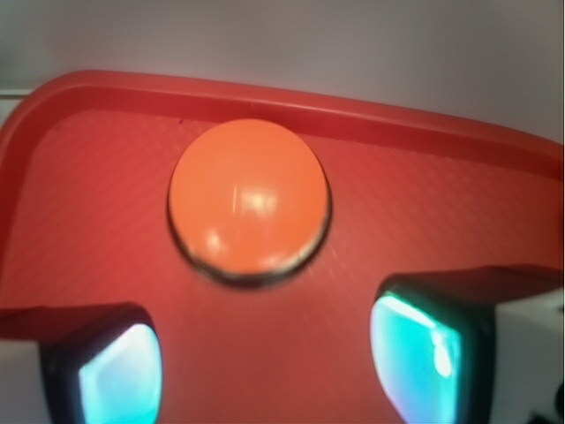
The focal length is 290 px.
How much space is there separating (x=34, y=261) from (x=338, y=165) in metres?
0.180

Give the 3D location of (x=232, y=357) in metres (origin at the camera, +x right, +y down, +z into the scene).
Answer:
(-0.018, 0.072, 0.146)

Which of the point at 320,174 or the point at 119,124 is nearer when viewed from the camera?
the point at 320,174

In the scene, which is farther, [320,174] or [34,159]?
[34,159]

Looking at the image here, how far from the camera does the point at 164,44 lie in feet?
0.512

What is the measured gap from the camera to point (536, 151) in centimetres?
16.1

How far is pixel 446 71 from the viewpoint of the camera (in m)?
0.146

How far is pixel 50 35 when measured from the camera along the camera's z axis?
156 mm

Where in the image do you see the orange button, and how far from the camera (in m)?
[247,198], 0.127 m

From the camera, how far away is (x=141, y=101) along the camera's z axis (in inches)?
6.61

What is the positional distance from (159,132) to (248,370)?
0.465 feet

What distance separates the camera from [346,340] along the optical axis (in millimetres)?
149

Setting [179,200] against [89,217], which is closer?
[179,200]

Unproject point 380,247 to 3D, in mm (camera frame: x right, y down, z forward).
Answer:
(61, 17, 159)

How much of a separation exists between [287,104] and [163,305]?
12.8 centimetres

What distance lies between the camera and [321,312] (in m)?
0.151

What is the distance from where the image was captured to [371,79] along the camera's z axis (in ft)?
0.519

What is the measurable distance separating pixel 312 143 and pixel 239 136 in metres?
0.054
